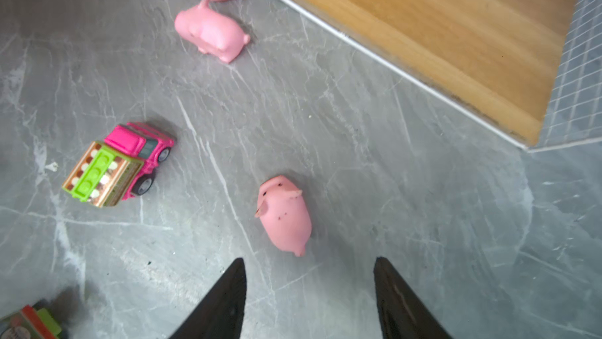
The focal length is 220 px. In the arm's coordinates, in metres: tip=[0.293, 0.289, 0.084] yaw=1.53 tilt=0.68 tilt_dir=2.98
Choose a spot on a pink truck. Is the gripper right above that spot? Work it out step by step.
Pink truck: at (117, 164)
Where the gripper would land: (300, 243)
Offset right in the picture ≈ -0.107 m
Offset up in the picture ≈ 0.045 m
Picture right, in the arm's axes = (cos(yaw), sin(yaw)) = (cos(1.53), sin(1.53)) = (0.041, 0.999)
Picture up, in the arm's axes = (-sin(yaw), cos(yaw)) = (-0.999, 0.041)
Move = offset right × picture right + offset up × picture up = -0.107 × (0.041, 0.999) + 0.045 × (-0.999, 0.041) = (-0.049, -0.105) m
Goal = tip + move = (0.293, 0.289) + (-0.049, -0.105) = (0.244, 0.184) m
Distance to move = √((-0.049)² + (-0.105)²) = 0.116 m
Lined up (within 0.02 m)? 0.116 ≥ 0.02, so no
